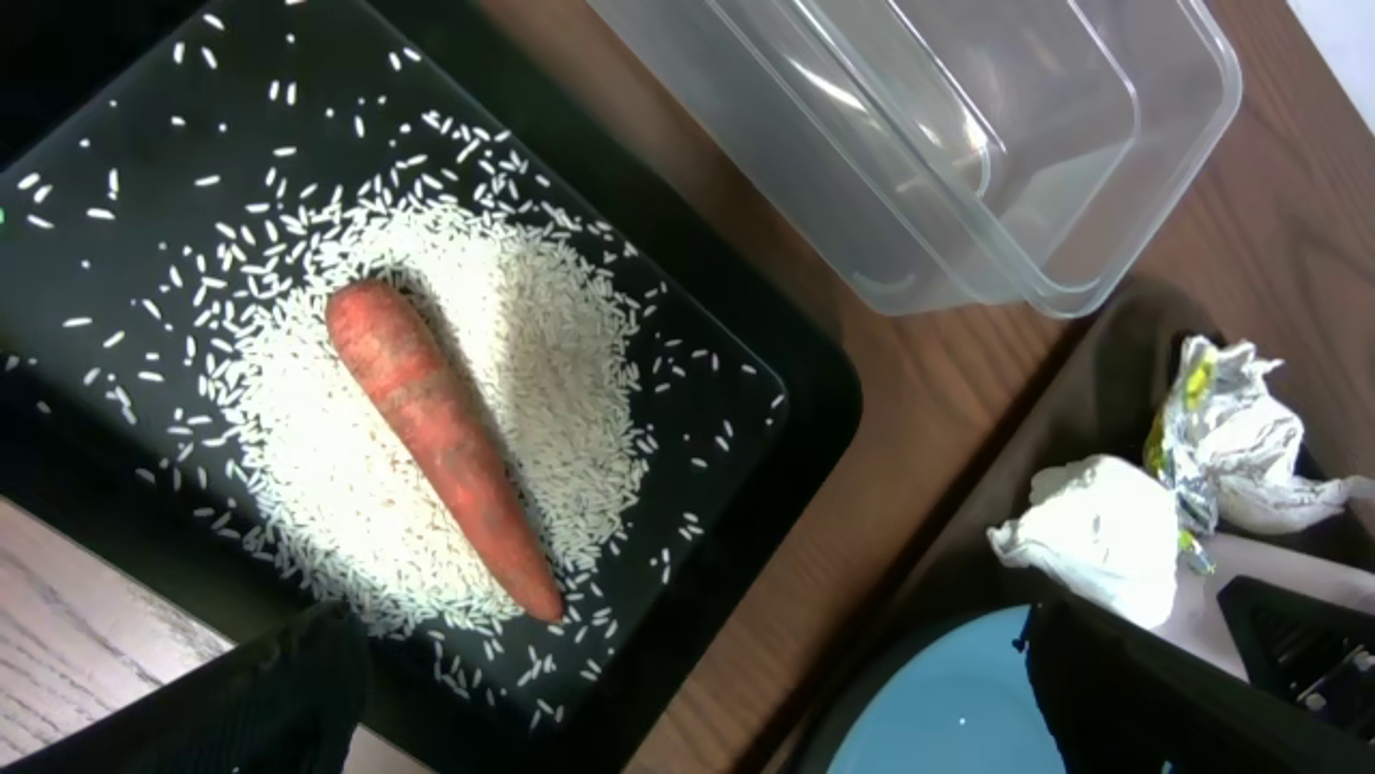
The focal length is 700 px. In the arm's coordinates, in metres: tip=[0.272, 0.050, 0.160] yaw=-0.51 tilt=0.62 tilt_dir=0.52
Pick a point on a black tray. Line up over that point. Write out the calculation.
Black tray: at (74, 452)
Spot straight below the gripper: (530, 510)
Error right in the image ≈ -0.136 m
Error up in the image ≈ 0.020 m
Image right, in the arm's axes = (cos(yaw), sin(yaw)) = (cos(-0.51), sin(-0.51)) = (0.873, -0.488)
Image up, in the arm's axes = (-sin(yaw), cos(yaw)) = (0.488, 0.873)
Move = error right × image right + error up × image up = -0.136 × (0.873, -0.488) + 0.020 × (0.488, 0.873) = (-0.109, 0.084) m
Goal = tip + move = (0.272, 0.050) + (-0.109, 0.084) = (0.163, 0.134) m
Length of the move = √((-0.109)² + 0.084²) = 0.138 m
Lined up to begin with (within 0.02 m)? 0.138 ≥ 0.02, so no
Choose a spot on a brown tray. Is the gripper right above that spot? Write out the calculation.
Brown tray: at (1090, 416)
Spot straight below the gripper: (530, 510)
Error right in the image ≈ 0.266 m
Error up in the image ≈ 0.038 m
Image right, in the arm's axes = (cos(yaw), sin(yaw)) = (cos(-0.51), sin(-0.51)) = (0.873, -0.488)
Image up, in the arm's axes = (-sin(yaw), cos(yaw)) = (0.488, 0.873)
Move = error right × image right + error up × image up = 0.266 × (0.873, -0.488) + 0.038 × (0.488, 0.873) = (0.251, -0.097) m
Goal = tip + move = (0.272, 0.050) + (0.251, -0.097) = (0.523, -0.047) m
Length of the move = √(0.251² + (-0.097)²) = 0.269 m
Lined up (within 0.02 m)? 0.269 ≥ 0.02, so no
